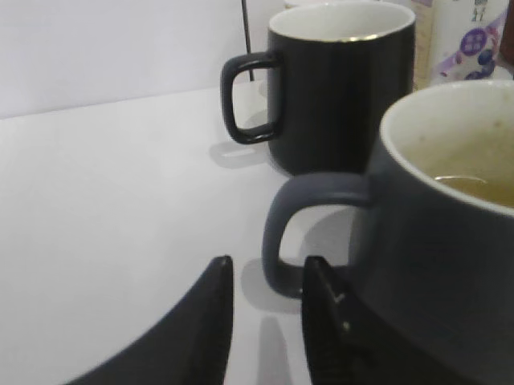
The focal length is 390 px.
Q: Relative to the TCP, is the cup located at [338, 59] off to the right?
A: Yes.
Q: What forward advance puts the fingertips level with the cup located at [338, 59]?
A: 10.6 cm.
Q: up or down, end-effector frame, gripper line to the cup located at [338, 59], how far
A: 6.1 cm up.
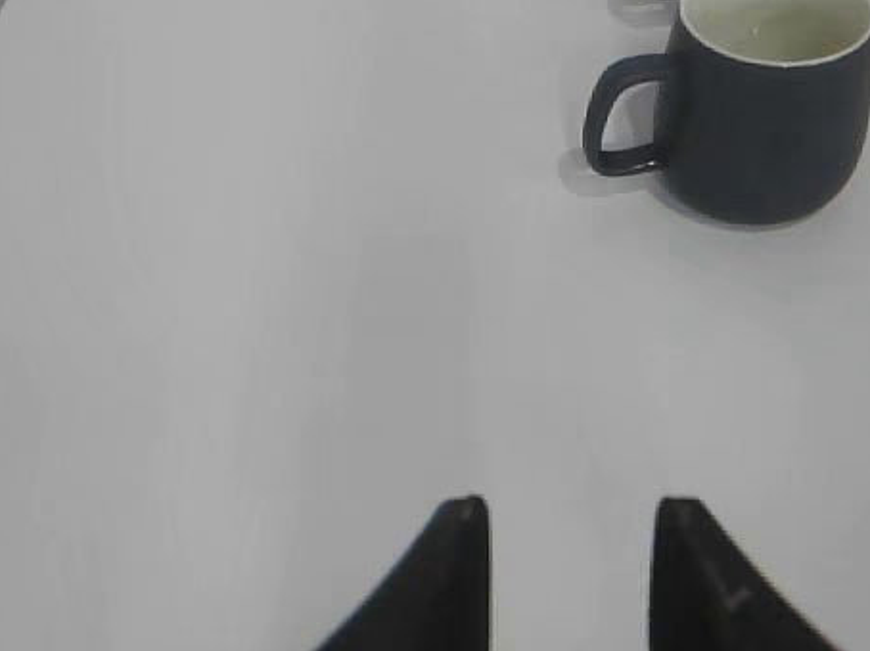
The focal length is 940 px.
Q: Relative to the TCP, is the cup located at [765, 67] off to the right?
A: Yes.
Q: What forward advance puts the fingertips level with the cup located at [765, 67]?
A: 26.5 cm.
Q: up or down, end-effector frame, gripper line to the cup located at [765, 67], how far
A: 3.5 cm up.
